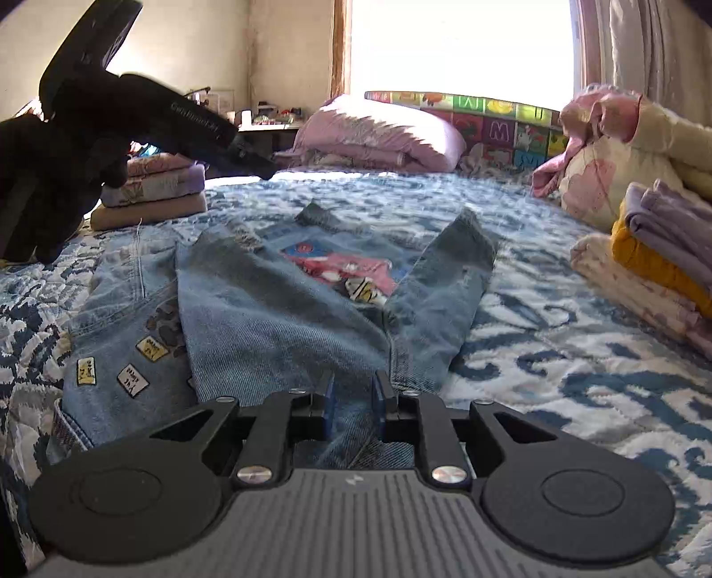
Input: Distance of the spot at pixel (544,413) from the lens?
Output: 16.3 cm
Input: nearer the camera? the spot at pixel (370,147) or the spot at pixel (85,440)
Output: the spot at pixel (85,440)
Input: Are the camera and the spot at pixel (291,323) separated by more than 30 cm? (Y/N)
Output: N
